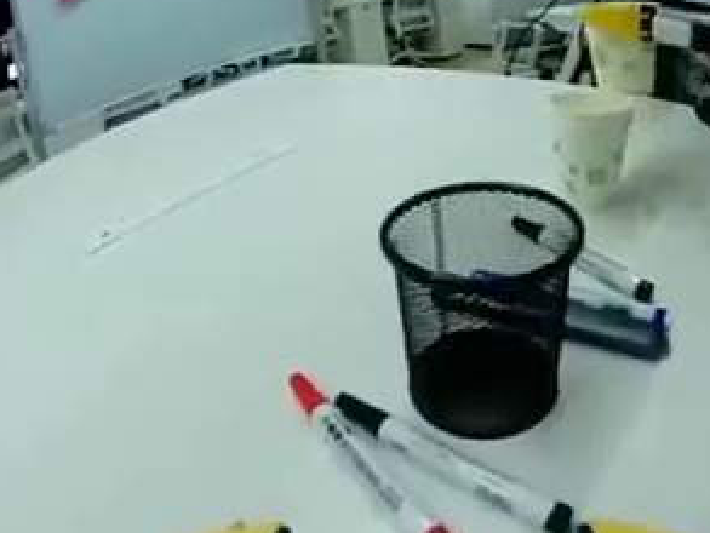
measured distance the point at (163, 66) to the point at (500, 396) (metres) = 1.36
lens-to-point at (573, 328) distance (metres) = 0.28
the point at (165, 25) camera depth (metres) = 1.23
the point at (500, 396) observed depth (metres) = 0.22
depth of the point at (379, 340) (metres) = 0.32
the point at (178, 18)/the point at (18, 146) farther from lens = point at (18, 146)
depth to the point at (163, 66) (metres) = 1.28
